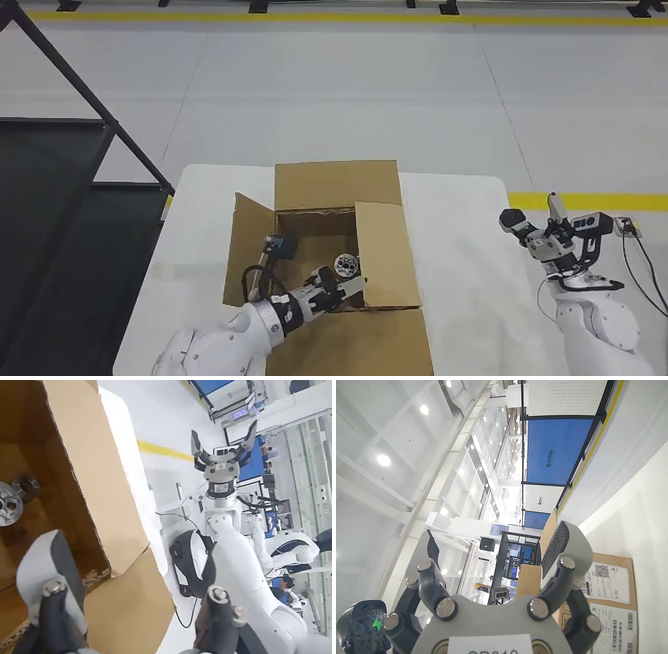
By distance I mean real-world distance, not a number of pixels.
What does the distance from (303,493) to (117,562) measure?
6778 millimetres

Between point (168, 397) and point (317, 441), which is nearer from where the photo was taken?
point (168, 397)

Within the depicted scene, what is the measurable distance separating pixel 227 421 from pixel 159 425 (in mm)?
3902

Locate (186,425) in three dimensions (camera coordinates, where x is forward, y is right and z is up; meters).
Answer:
(3.402, 0.321, 1.518)

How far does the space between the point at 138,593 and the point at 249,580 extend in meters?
0.31

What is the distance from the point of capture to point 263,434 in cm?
576.8

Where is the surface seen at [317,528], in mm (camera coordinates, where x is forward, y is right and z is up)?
(5621, 4230, -341)

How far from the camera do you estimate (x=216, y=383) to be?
423.6 cm

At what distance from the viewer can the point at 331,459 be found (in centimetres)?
533.4

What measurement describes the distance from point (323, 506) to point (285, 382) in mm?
3348

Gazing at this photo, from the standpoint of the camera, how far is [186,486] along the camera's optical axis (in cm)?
282.3

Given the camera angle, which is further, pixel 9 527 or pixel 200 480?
pixel 200 480

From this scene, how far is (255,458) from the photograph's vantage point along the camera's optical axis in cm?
548.4

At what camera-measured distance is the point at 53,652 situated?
5.5 centimetres

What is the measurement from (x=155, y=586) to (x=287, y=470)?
21.876 feet

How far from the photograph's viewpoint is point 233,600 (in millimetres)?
88

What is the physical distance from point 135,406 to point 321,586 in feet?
22.47

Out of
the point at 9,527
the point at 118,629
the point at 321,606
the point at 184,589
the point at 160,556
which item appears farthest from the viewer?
the point at 321,606

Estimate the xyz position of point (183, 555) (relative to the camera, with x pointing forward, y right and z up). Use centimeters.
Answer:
(181.0, 16.9, -37.4)

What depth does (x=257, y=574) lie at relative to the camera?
0.45 m

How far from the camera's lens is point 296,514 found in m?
5.84

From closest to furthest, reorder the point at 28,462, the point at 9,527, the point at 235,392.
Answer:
1. the point at 9,527
2. the point at 28,462
3. the point at 235,392

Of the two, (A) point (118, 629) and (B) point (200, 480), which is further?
(B) point (200, 480)
